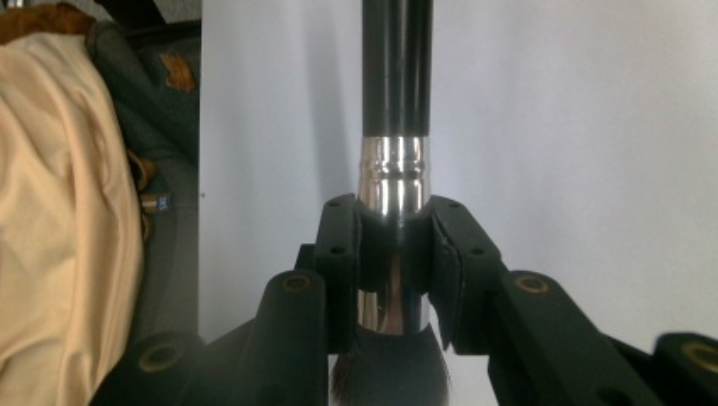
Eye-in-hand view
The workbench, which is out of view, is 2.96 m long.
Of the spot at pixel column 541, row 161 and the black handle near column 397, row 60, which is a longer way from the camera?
The spot at pixel column 541, row 161 is the farther one.
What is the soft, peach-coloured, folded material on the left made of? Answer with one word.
Fabric
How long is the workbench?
The workbench is 2.96 m long.
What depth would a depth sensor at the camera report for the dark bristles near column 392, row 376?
Approximately 3.2 inches.
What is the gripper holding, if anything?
The gripper is holding a brush by its shiny metal collar.
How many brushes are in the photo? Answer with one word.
One
